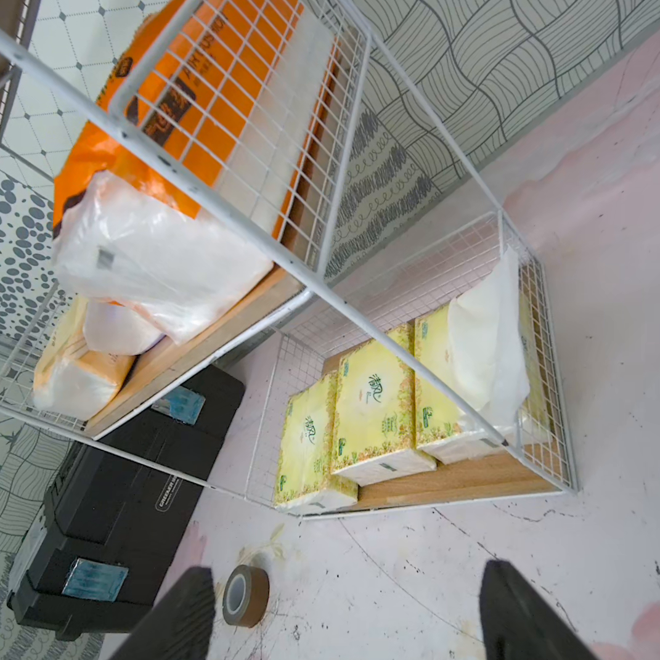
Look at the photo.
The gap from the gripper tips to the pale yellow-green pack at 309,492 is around 12.7 inches.
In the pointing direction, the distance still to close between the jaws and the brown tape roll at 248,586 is 9.4 inches.
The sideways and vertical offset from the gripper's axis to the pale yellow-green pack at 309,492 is 1.4 inches left and 8.3 inches down.
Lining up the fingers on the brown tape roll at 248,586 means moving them 4.3 inches left and 13.4 inches down.
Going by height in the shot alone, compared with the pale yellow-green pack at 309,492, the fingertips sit lower.
